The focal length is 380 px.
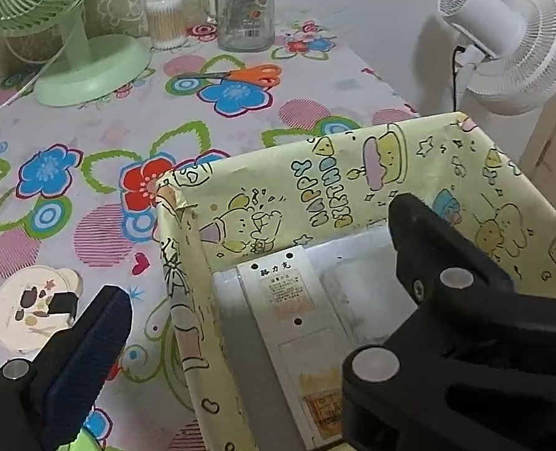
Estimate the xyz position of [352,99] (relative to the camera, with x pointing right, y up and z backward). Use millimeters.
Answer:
(83, 138, -400)

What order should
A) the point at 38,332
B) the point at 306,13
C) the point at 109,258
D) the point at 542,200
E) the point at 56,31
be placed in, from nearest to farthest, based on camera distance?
the point at 542,200
the point at 38,332
the point at 109,258
the point at 56,31
the point at 306,13

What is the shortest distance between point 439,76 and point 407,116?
0.563 metres

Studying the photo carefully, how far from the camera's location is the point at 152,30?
1.543 ft

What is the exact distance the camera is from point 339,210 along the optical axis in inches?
9.34

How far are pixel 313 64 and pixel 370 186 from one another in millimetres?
285

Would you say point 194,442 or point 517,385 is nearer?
point 517,385

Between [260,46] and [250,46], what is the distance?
14mm

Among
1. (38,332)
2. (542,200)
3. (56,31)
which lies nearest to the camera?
(542,200)

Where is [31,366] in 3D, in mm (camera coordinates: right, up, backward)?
(-58, -35, -72)

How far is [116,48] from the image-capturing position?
0.456m

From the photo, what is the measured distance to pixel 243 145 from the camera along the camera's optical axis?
35.0 centimetres

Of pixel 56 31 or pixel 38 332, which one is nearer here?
pixel 38 332

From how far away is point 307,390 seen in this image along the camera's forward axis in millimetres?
185

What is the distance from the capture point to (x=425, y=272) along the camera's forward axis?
8.4 centimetres

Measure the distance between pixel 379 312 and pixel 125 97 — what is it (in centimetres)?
37.4

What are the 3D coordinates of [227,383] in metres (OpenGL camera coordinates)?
(-0.019, -0.063, -0.142)

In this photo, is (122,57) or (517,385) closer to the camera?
(517,385)

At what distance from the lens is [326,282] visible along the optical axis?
0.223 meters

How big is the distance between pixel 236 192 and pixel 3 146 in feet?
1.145

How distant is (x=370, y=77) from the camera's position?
432 mm

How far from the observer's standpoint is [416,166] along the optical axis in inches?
9.26

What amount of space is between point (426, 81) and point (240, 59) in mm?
558
